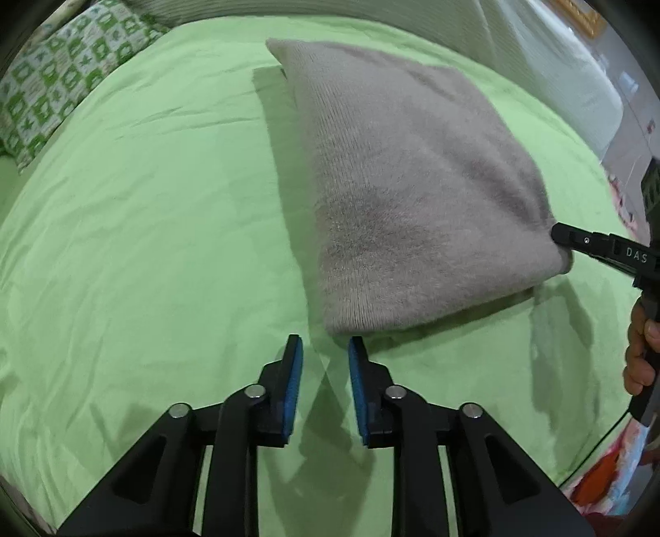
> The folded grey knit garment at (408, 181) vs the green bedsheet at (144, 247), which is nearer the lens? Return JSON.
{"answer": "folded grey knit garment"}
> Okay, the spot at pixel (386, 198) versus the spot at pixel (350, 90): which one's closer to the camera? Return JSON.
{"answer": "spot at pixel (386, 198)"}
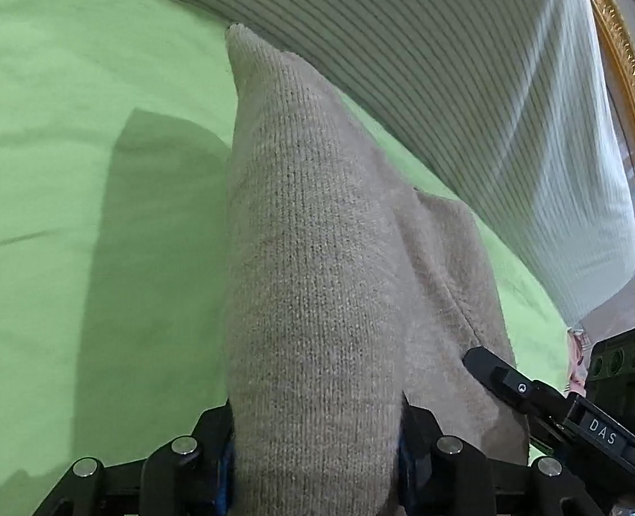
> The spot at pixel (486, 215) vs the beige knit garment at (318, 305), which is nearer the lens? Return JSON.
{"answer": "beige knit garment at (318, 305)"}
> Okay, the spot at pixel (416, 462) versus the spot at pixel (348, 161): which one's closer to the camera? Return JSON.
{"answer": "spot at pixel (416, 462)"}
